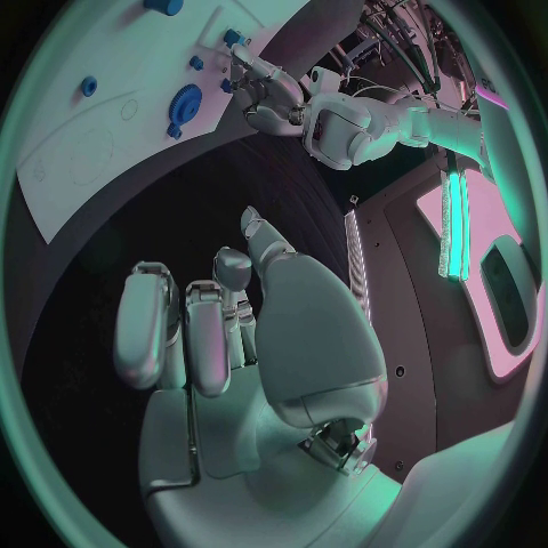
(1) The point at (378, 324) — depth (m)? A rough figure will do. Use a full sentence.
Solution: Along the camera's viewing axis, the point at (378, 324) is 1.3 m out.
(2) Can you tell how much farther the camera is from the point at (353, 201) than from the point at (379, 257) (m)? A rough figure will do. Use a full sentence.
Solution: The point at (353, 201) is farther from the camera than the point at (379, 257) by 0.8 m.
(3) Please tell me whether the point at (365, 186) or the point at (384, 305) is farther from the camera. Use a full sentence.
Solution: When the point at (365, 186) and the point at (384, 305) are compared by camera distance, the farther is the point at (365, 186).
